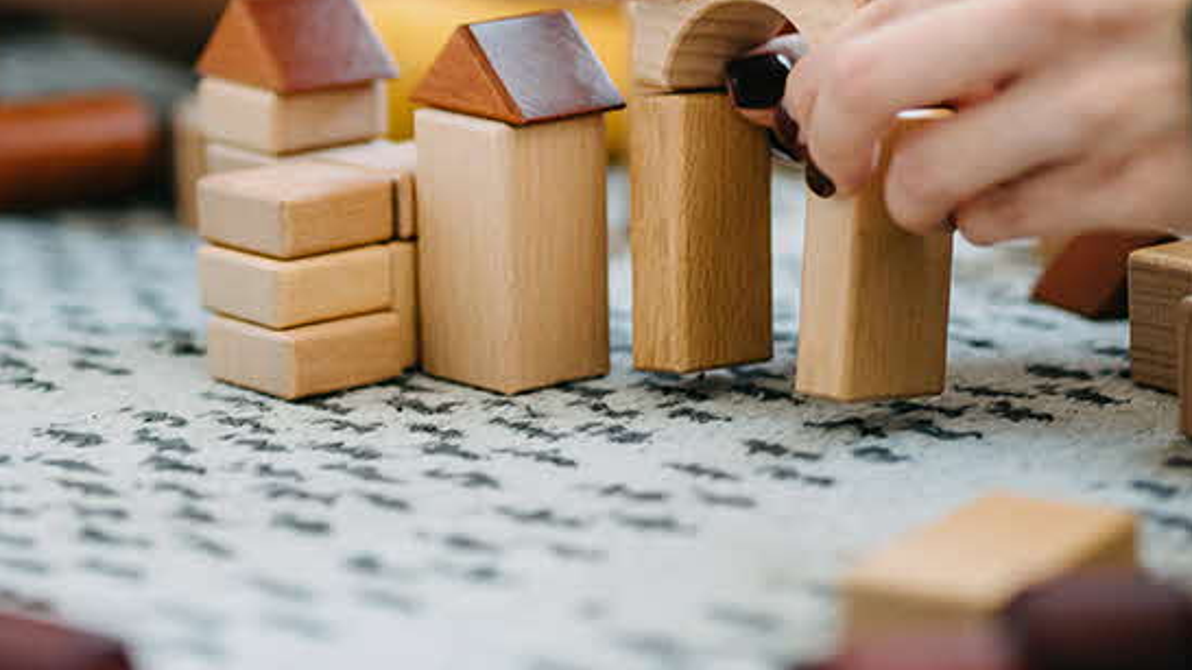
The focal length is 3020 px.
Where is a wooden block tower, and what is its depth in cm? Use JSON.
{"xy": [514, 204], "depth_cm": 60.2}
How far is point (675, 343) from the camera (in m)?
0.609
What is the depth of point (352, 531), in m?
0.533
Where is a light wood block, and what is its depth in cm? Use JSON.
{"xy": [981, 561], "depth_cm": 48.4}
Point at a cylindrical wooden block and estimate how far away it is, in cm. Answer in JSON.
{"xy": [27, 153], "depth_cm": 78.5}
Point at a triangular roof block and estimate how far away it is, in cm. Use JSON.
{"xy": [520, 70], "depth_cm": 60.5}
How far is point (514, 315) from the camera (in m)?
0.607
